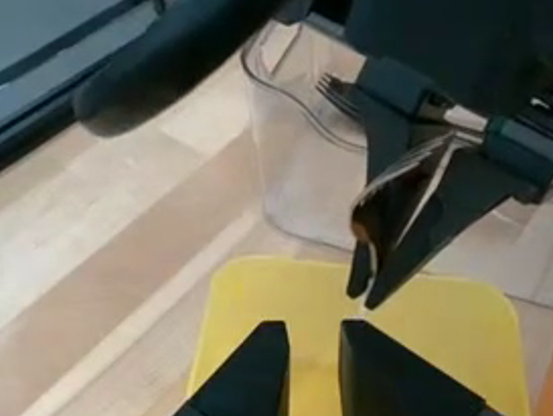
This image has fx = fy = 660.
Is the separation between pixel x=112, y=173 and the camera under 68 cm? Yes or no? Yes
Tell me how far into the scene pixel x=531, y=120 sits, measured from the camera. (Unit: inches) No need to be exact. Close to 8 in.
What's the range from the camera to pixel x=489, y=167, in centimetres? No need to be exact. I'd estimate 21 cm.
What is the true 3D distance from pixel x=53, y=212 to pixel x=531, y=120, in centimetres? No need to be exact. My estimate is 29 cm.
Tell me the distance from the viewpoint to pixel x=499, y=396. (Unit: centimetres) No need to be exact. 28 cm from the camera.
